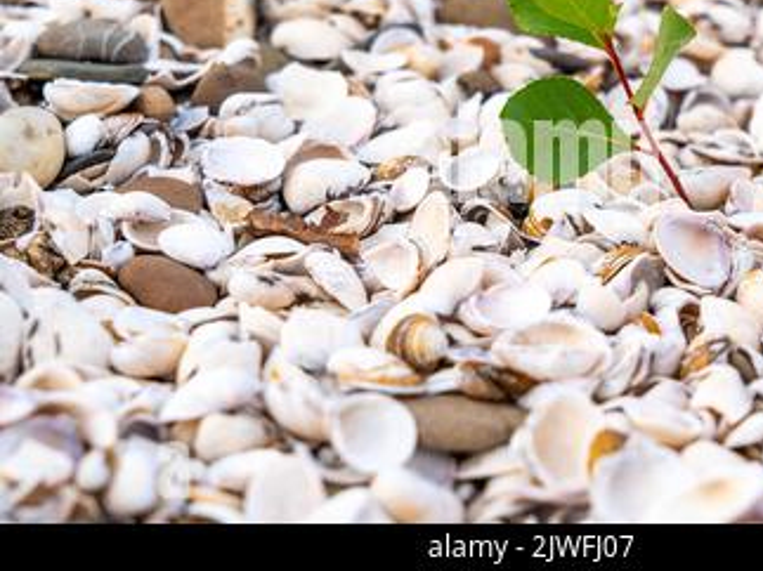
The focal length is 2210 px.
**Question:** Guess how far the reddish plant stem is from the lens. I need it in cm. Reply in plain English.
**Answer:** In camera coordinates, the reddish plant stem has a depth of 49.8 cm.

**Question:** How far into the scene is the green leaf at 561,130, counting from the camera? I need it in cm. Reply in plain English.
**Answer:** Measured from the camera, the green leaf at 561,130 is 49.0 cm away.

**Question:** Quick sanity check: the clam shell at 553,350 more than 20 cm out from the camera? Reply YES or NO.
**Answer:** YES

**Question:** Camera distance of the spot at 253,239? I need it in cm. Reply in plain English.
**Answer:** Looking through the camera, the spot at 253,239 is about 50.0 cm away.

